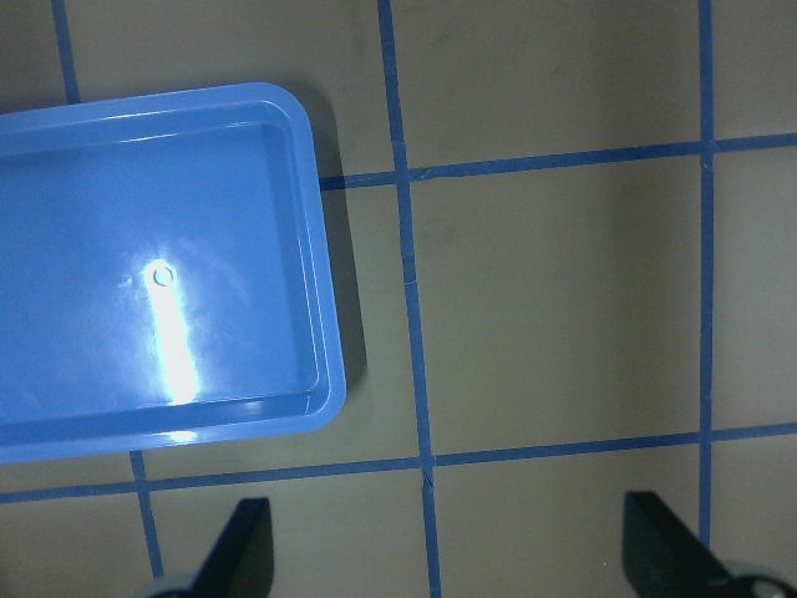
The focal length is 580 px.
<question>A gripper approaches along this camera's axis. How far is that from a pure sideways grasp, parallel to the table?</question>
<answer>~79°</answer>
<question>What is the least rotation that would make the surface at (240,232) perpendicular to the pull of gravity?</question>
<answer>~0°</answer>
